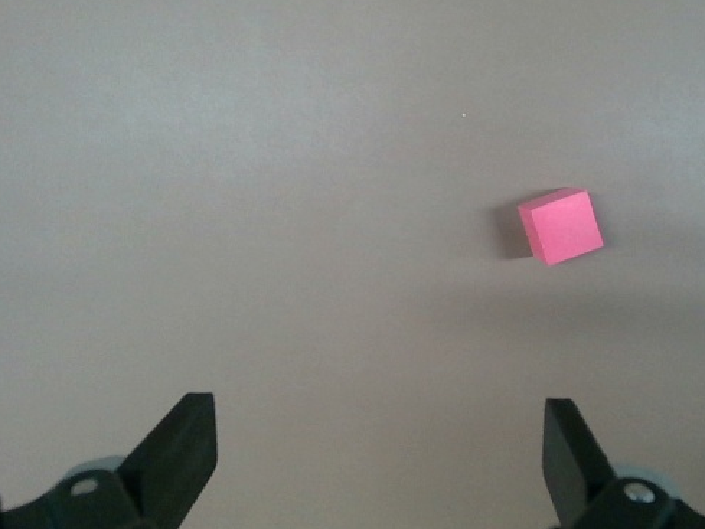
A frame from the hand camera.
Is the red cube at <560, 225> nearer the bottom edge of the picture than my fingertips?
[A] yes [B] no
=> [B]
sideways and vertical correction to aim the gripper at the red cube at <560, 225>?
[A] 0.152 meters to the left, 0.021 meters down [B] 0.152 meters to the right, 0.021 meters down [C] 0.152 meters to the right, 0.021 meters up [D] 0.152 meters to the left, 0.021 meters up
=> [C]
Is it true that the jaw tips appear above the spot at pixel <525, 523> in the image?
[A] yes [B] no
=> [A]
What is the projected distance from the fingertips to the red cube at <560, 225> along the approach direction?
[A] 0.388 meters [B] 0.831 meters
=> [A]
